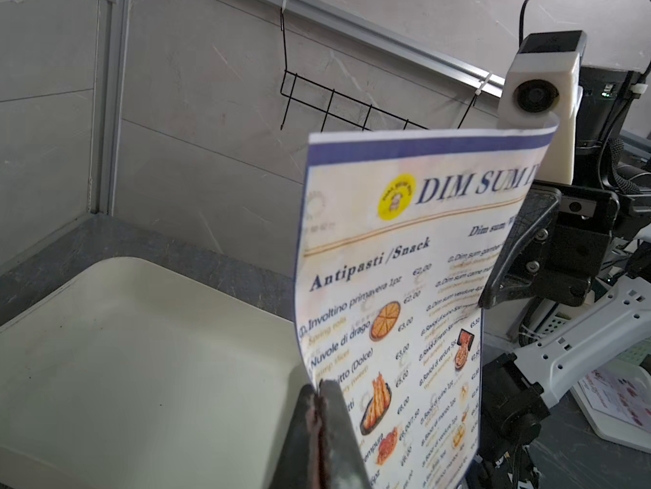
Which has more distance from the camera: the spot at [268, 278] or the spot at [62, 85]?
Of the spot at [62, 85] and the spot at [268, 278], the one sitting further away is the spot at [268, 278].
How much distance separates the camera from the spot at [195, 141]? A rough figure will do.
From where the picture was taken, the spot at [195, 141] is about 658 mm away.
Give me the range from the camera to the spot at [478, 344]. A rough figure will do.
The distance between the camera and the spot at [478, 344] comes out to 187 mm.
